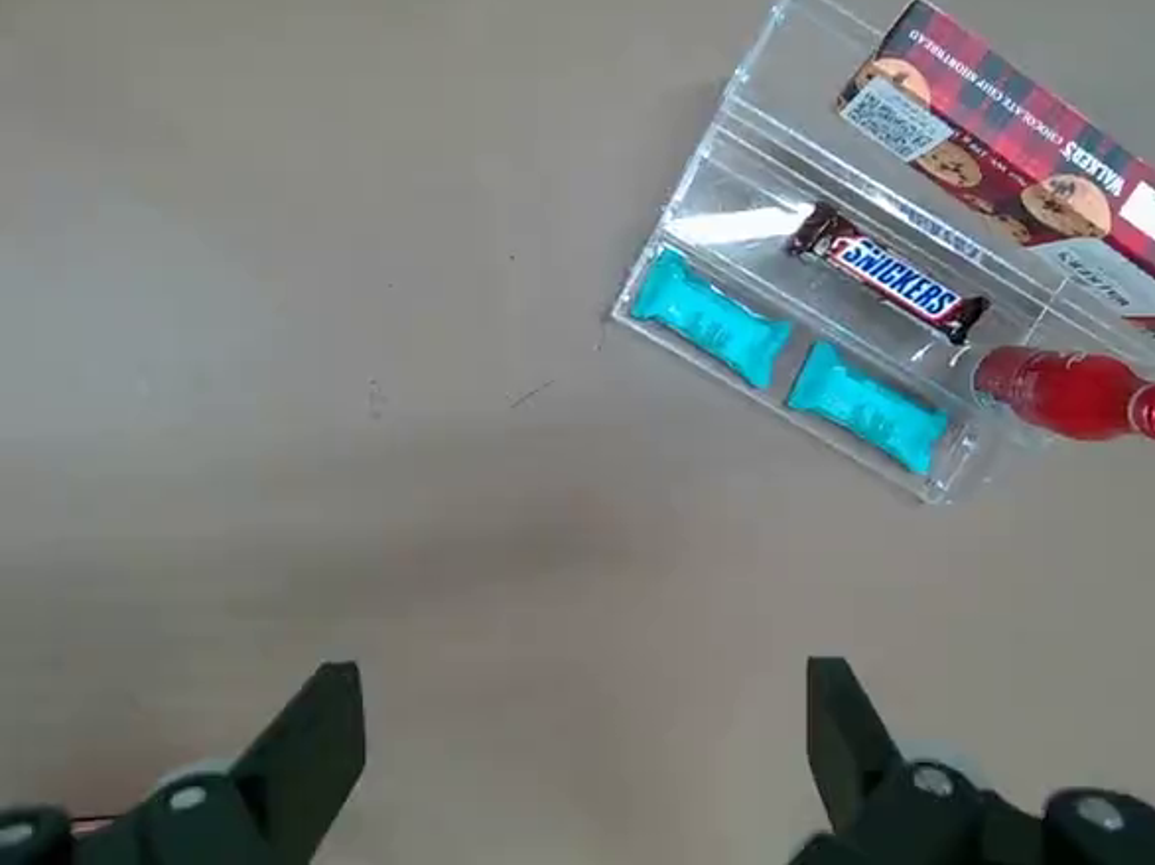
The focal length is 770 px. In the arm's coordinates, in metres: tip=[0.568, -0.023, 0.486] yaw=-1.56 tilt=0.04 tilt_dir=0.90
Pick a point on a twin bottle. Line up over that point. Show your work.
Twin bottle: at (1094, 399)
Spot straight below the gripper: (641, 407)
Offset right in the picture ≈ 0.254 m
Offset up in the picture ≈ 0.024 m
Picture right, in the arm's axes = (cos(yaw), sin(yaw)) = (cos(-1.56), sin(-1.56)) = (0.011, -1.000)
Picture up, in the arm's axes = (-sin(yaw), cos(yaw)) = (1.000, 0.011)
Move = offset right × picture right + offset up × picture up = 0.254 × (0.011, -1.000) + 0.024 × (1.000, 0.011) = (0.027, -0.254) m
Goal = tip + move = (0.568, -0.023) + (0.027, -0.254) = (0.595, -0.277) m
Length of the move = √(0.027² + (-0.254)²) = 0.255 m
Lined up already (within 0.02 m)? 0.255 ≥ 0.02, so no
